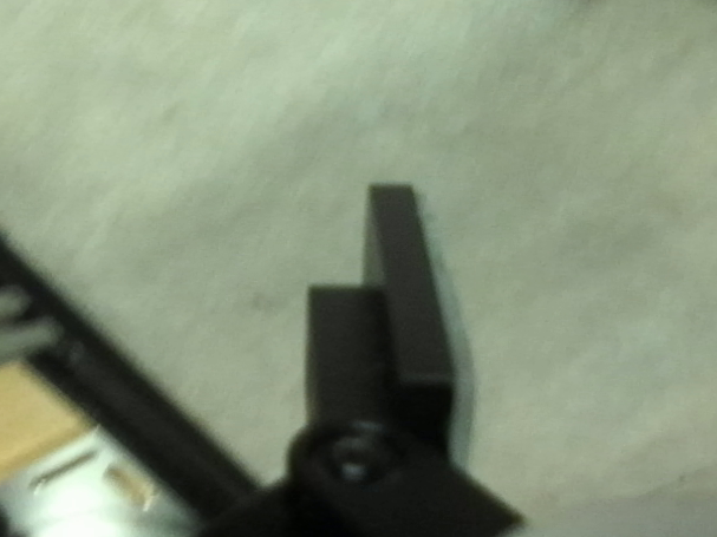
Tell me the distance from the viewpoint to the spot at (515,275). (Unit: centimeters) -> 45.8 cm
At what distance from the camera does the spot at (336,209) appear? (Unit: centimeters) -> 42.2 cm
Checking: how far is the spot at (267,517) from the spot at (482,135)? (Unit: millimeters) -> 315 mm
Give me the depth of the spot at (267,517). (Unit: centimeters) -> 10.9 cm
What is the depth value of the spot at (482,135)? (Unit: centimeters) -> 41.3 cm
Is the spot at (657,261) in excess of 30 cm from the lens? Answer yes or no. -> yes
